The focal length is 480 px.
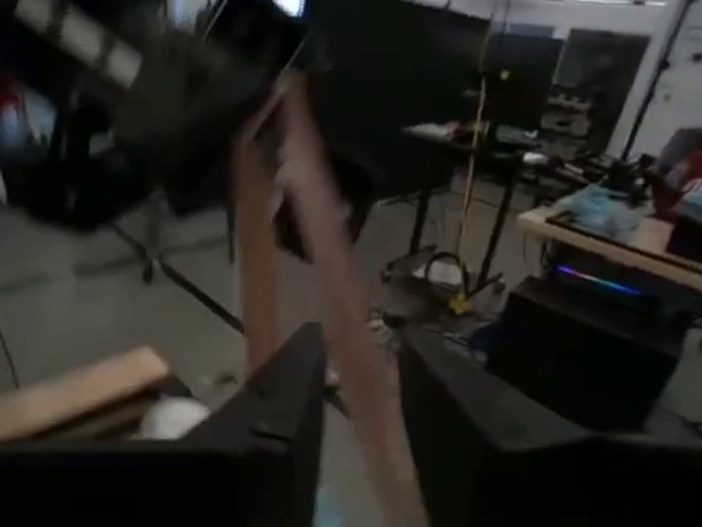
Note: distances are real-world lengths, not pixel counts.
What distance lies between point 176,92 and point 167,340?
2.200 metres

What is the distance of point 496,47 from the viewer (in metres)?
2.473

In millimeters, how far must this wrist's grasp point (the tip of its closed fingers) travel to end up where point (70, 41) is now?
180

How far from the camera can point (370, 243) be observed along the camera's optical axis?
3.552 meters

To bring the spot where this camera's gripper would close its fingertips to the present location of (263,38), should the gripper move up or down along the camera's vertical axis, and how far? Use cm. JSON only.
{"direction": "up", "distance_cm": 13.2}

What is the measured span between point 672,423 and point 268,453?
266.5 cm

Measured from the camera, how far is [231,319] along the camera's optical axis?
2.429m

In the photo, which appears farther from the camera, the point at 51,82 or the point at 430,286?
the point at 430,286

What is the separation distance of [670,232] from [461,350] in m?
1.053

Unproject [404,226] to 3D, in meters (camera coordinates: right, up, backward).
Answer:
(0.422, 0.301, -3.926)

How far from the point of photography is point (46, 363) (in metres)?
1.915

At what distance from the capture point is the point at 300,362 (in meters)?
0.085

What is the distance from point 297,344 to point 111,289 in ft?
9.070

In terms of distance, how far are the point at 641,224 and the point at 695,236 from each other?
22.4 cm

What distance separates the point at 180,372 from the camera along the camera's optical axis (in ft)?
6.580

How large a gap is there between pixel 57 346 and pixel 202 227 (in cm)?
151.0

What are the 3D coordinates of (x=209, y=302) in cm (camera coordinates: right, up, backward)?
(-77.4, -21.2, -254.6)

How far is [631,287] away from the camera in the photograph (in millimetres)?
2078

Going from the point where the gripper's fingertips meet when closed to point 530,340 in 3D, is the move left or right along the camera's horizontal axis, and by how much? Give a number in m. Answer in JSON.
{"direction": "right", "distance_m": 0.693}

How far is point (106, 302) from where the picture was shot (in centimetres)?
239.6

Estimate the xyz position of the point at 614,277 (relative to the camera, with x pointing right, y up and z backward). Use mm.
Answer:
(1131, -61, -2143)

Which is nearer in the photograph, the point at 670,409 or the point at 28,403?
the point at 28,403

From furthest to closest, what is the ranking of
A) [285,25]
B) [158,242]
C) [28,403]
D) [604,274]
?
[158,242] → [604,274] → [28,403] → [285,25]

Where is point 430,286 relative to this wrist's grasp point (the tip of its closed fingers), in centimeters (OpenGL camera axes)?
(45.7, -11.5, -273.2)

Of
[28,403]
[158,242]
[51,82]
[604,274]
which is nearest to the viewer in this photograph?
[51,82]

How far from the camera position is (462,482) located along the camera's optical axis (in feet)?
0.232

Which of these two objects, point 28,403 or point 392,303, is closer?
point 28,403
